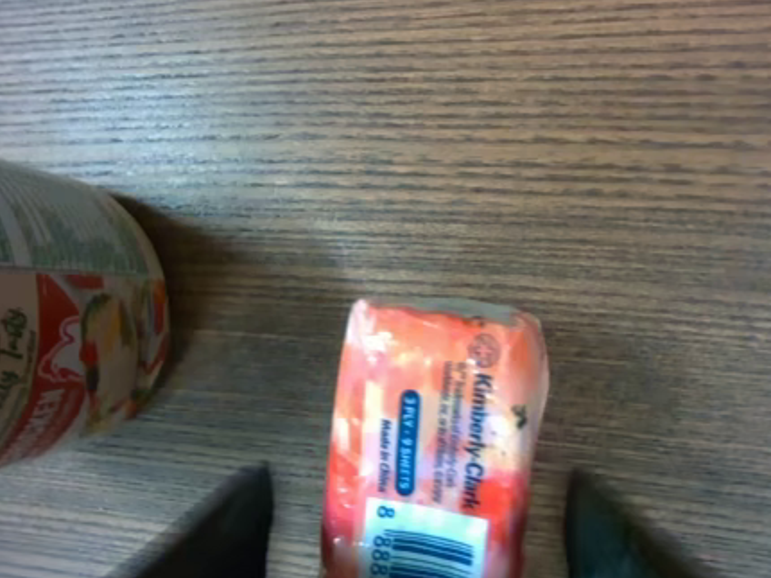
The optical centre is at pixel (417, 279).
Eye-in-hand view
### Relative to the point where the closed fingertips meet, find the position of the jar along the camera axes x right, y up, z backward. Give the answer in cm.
(-6.7, 3.2, 0.0)

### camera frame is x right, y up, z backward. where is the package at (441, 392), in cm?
(0.3, -1.4, -7.5)

